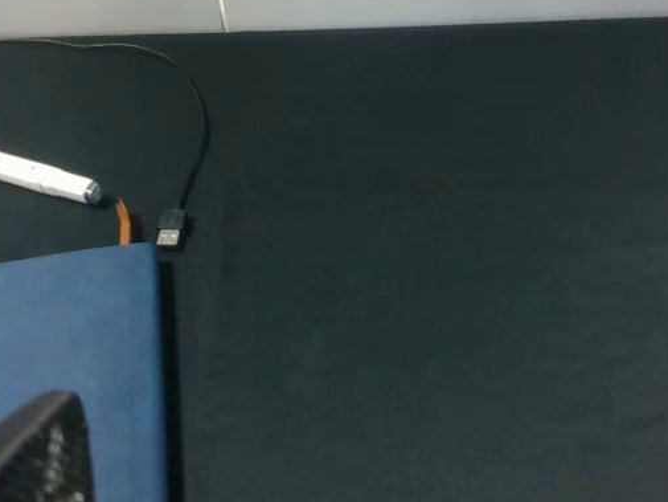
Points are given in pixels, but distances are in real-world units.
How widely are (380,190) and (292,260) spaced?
0.078 m

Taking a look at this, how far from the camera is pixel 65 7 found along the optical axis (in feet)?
2.060

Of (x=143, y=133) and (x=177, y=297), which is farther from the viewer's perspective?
(x=143, y=133)

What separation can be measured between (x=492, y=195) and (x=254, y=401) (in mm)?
198

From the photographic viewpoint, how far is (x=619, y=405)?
385mm

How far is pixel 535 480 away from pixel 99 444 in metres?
0.196

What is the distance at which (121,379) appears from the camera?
38.5 cm

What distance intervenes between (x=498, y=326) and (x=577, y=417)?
0.206 feet

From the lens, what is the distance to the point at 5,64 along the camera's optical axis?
60.6cm

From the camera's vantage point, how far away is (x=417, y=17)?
63.1 centimetres

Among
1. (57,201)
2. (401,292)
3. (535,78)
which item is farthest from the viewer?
(535,78)

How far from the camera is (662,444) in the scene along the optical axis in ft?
1.216

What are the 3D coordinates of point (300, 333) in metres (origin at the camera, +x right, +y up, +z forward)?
(-0.017, -0.043, 0.421)

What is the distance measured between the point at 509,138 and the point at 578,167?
0.164ft

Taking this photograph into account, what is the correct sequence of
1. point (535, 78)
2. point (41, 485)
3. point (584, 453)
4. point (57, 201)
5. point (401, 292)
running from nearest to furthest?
point (41, 485) → point (584, 453) → point (401, 292) → point (57, 201) → point (535, 78)

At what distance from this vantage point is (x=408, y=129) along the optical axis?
535mm

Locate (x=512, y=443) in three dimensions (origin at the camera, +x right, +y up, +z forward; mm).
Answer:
(84, -90, 374)

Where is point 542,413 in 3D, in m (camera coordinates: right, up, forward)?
(0.101, -0.078, 0.383)

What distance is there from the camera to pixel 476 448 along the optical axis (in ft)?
1.222

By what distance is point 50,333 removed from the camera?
403 millimetres

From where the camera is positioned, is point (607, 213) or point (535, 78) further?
point (535, 78)

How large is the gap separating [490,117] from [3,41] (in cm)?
37.7

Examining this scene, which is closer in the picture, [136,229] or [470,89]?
[136,229]
